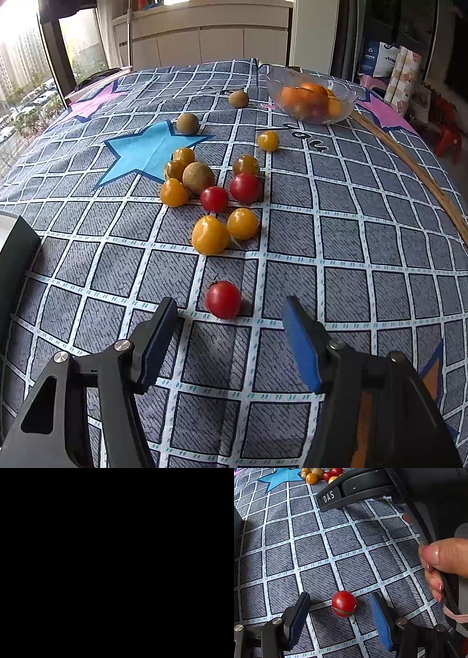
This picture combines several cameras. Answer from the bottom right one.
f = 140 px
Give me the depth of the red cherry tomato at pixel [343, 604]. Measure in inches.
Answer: It's about 4.2 inches away.
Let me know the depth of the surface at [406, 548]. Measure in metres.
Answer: 0.159 metres from the camera.
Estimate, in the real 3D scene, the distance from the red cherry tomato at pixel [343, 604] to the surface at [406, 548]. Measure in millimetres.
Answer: Looks like 105 millimetres.
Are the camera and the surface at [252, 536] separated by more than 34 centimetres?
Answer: No.
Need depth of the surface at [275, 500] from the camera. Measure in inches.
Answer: Looks like 7.5 inches.
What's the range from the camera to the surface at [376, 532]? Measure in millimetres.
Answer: 166 millimetres from the camera.
